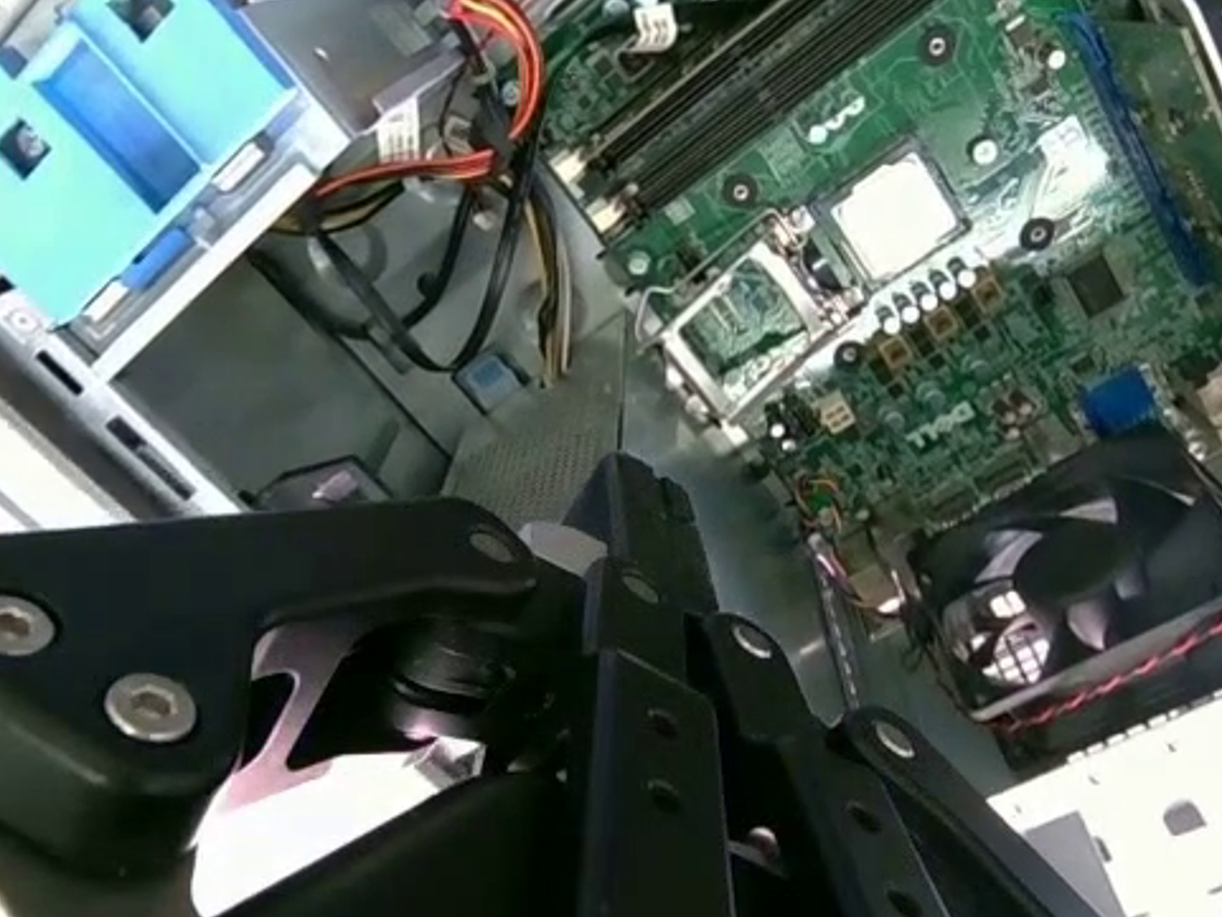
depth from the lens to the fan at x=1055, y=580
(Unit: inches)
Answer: Approximately 12.3 inches.
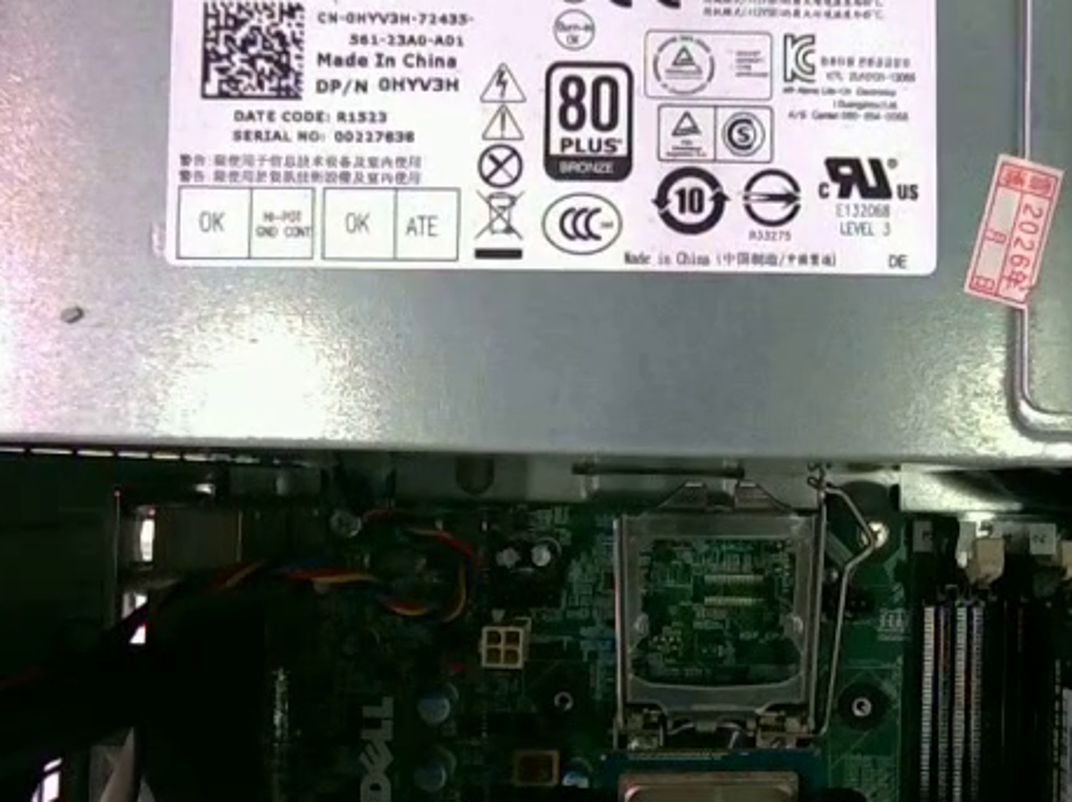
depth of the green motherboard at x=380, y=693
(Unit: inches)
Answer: Approximately 9.2 inches.
